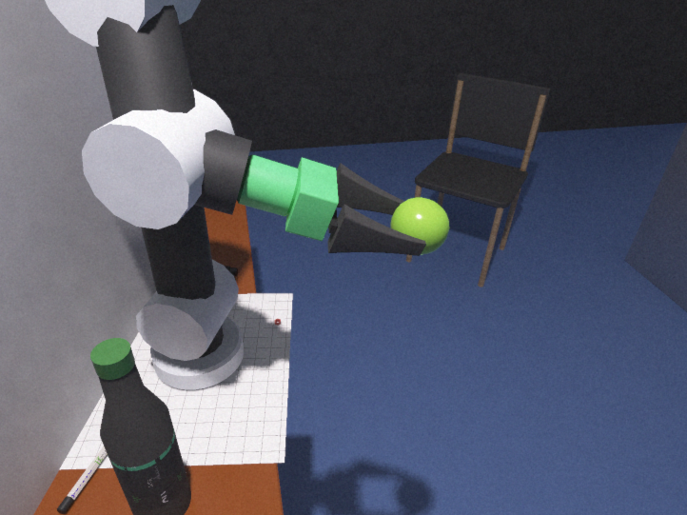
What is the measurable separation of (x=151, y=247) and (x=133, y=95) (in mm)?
196

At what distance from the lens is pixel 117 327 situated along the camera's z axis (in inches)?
25.98

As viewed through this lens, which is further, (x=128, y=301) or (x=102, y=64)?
(x=128, y=301)

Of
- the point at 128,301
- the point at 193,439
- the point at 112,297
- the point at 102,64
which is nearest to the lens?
the point at 102,64

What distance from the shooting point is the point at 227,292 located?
25.20 inches

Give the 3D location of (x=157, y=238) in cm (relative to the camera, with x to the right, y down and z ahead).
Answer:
(-20.6, -2.1, 53.2)

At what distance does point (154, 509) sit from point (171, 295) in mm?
230

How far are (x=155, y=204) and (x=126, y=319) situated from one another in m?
0.344

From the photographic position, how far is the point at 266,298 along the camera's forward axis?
80.2 centimetres

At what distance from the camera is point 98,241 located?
0.598 m

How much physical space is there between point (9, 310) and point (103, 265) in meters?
0.167

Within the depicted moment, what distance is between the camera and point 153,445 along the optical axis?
16.78 inches

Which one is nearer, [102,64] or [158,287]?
[102,64]

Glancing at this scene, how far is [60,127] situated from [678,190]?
2482 millimetres

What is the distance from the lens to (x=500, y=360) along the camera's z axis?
191.7 cm

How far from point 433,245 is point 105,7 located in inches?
13.85

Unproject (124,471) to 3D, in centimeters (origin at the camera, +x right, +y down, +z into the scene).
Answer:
(-19.9, 19.4, 43.3)

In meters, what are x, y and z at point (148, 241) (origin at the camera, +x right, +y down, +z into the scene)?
(-0.220, -0.018, 0.541)

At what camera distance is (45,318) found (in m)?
0.503

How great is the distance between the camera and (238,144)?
0.426 meters

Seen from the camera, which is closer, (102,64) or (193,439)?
(102,64)

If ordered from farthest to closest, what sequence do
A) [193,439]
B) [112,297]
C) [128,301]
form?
[128,301]
[112,297]
[193,439]

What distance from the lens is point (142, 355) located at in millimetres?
688
